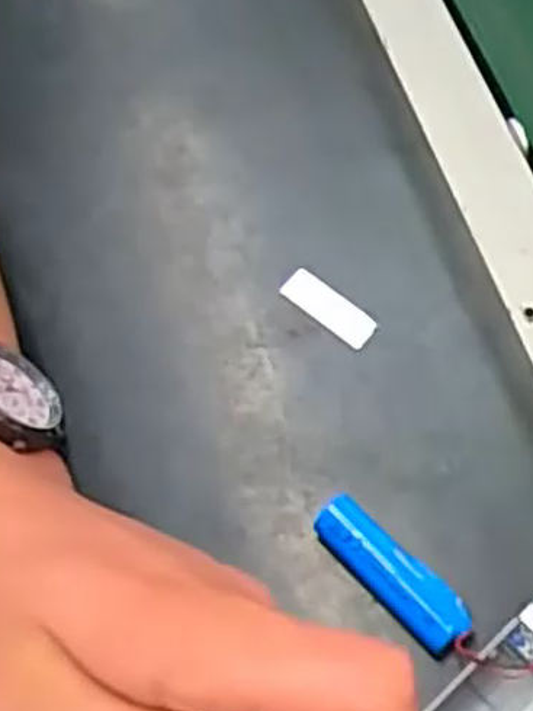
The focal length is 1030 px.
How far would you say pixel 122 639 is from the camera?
0.24 meters

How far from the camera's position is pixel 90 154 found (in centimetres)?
50.2

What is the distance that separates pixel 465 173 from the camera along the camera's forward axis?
0.48m

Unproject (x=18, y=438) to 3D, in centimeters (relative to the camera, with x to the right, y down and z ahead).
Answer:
(-7.2, 2.3, 31.1)

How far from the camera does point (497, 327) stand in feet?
1.44

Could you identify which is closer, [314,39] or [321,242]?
[321,242]

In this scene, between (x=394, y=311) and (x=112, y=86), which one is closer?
(x=394, y=311)

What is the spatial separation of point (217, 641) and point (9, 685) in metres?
0.05

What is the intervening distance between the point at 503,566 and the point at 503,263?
5.13 inches

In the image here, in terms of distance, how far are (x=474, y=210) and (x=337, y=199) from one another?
0.06 m

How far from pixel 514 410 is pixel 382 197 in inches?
4.57

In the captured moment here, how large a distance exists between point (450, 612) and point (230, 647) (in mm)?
164

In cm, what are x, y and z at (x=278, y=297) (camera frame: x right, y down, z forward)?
(0.5, -2.6, 45.8)

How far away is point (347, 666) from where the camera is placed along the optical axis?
0.24m

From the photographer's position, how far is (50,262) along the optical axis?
0.49 meters

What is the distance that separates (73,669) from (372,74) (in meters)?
0.34

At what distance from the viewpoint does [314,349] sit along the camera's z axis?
447 mm

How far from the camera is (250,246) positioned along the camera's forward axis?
0.47m

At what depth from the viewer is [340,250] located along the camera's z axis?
18.19 inches

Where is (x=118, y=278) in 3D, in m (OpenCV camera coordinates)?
(-0.067, -0.036, 0.476)
